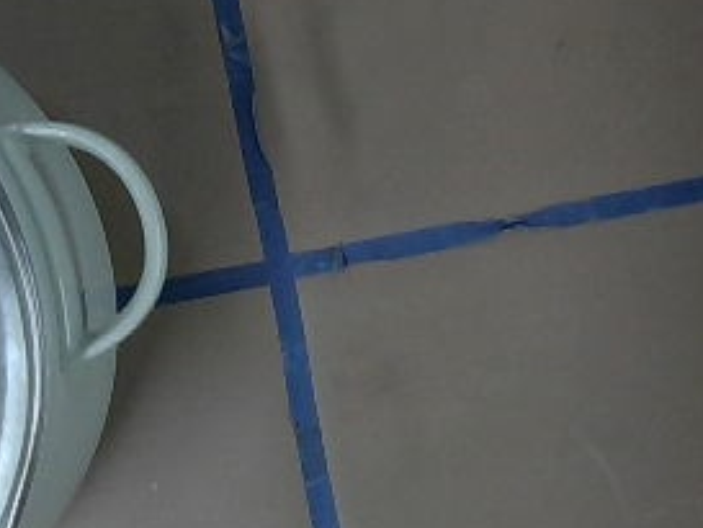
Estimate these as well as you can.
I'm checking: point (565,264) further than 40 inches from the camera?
Nope
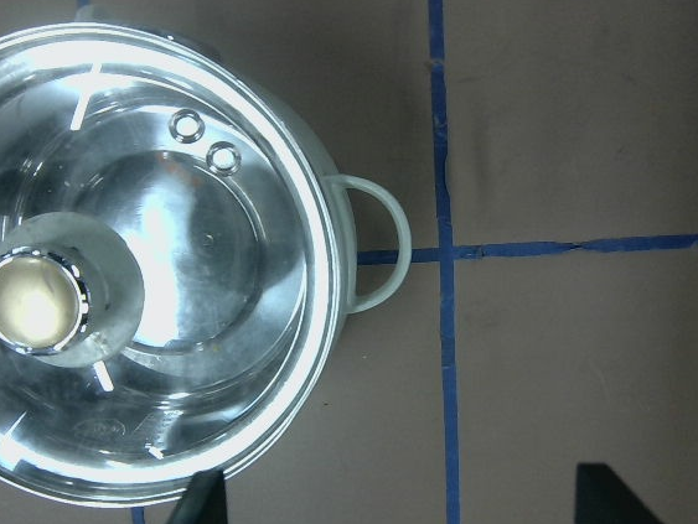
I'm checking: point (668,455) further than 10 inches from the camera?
Yep
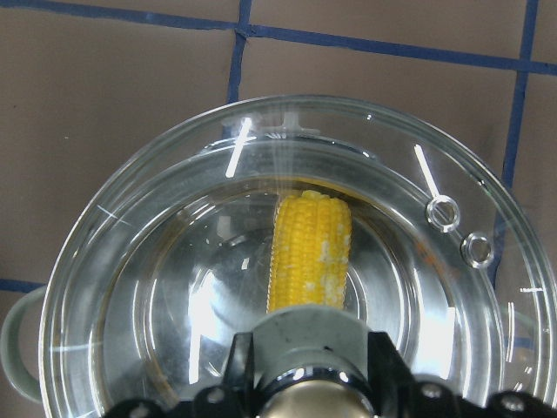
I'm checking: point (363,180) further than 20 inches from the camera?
Nope
